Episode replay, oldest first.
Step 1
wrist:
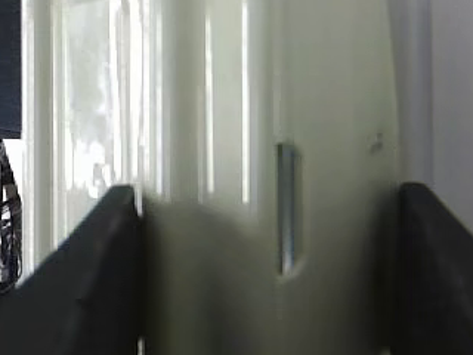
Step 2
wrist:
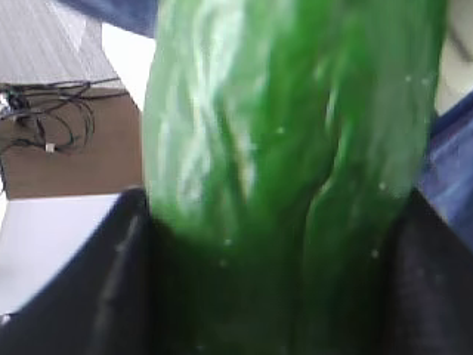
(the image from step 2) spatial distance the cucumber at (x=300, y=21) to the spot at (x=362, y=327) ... 4.7 centimeters
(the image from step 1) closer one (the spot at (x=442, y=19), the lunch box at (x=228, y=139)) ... the lunch box at (x=228, y=139)
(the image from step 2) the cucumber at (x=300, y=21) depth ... 8.4 centimeters
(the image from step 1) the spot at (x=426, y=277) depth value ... 9.4 centimeters
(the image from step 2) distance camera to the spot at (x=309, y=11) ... 8.4 centimeters
